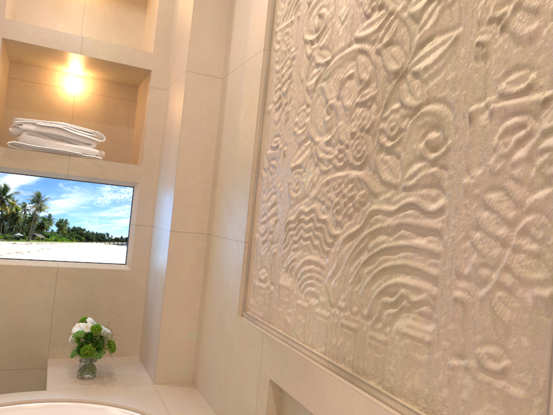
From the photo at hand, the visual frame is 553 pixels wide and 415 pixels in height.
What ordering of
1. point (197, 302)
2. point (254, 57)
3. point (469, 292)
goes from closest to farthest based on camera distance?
point (469, 292)
point (254, 57)
point (197, 302)

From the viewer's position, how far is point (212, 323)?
178 centimetres

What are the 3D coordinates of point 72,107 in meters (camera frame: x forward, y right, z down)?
(2.42, -1.03, -0.51)

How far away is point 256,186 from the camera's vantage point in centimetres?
156

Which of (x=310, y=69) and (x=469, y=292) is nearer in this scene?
(x=469, y=292)

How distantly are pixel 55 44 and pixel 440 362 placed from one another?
198 centimetres

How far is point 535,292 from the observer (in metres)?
0.65

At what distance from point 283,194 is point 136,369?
1130 mm

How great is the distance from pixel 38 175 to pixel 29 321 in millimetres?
615

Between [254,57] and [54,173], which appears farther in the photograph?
[54,173]

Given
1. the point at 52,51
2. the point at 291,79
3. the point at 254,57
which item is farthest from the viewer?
the point at 52,51

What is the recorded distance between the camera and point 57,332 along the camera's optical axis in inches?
81.1

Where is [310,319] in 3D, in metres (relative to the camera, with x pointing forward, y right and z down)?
(1.19, 0.08, 0.28)

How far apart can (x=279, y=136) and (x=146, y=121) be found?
967 mm

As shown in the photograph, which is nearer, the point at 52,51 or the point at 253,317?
the point at 253,317

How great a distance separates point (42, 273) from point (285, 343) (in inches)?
50.2

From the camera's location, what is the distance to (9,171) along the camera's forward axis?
6.50ft

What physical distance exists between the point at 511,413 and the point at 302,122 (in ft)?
2.90

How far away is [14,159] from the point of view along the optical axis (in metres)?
1.98

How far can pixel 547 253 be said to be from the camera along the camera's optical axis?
0.64 metres

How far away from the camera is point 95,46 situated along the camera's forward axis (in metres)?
2.11

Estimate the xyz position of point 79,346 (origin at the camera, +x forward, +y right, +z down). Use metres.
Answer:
(1.82, -0.75, 0.53)

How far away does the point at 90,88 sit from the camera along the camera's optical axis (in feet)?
8.04
